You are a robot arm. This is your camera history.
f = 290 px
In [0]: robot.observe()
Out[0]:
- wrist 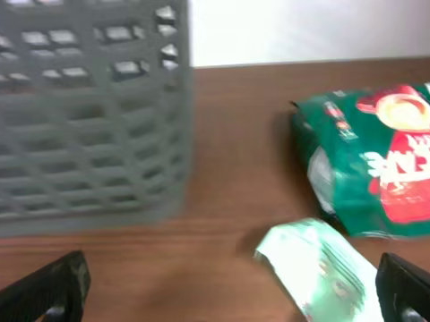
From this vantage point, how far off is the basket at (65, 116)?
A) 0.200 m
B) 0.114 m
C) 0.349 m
A
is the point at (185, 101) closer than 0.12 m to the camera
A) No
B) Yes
A
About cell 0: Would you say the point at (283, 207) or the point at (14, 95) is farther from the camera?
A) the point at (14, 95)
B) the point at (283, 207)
B
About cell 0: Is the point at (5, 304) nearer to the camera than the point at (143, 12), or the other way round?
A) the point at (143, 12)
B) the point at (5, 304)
B
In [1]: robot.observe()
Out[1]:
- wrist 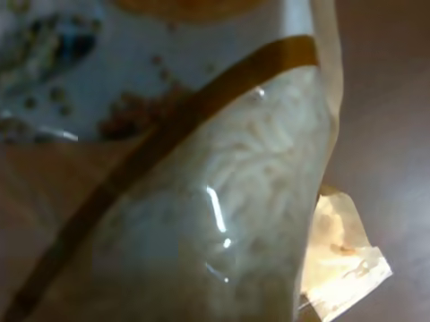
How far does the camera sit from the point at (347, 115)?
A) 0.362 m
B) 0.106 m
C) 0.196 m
C
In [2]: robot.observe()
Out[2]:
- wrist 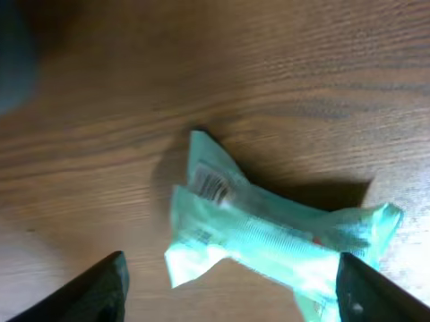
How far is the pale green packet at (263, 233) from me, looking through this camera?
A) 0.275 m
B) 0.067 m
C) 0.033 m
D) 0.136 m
D
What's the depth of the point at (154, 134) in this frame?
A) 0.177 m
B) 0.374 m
A
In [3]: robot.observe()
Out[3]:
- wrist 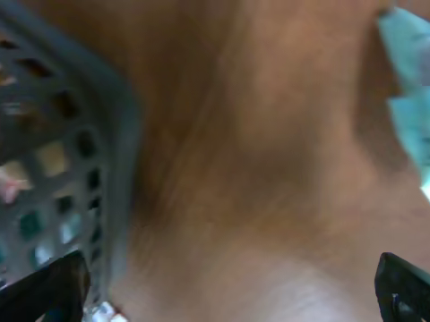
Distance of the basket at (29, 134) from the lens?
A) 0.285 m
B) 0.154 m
B
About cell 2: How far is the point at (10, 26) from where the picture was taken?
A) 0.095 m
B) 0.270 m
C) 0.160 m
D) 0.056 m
C
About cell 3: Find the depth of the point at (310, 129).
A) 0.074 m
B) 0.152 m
B
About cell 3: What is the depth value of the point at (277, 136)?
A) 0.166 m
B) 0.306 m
A
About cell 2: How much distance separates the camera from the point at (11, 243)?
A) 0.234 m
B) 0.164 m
A
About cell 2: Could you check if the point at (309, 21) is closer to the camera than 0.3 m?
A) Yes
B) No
A
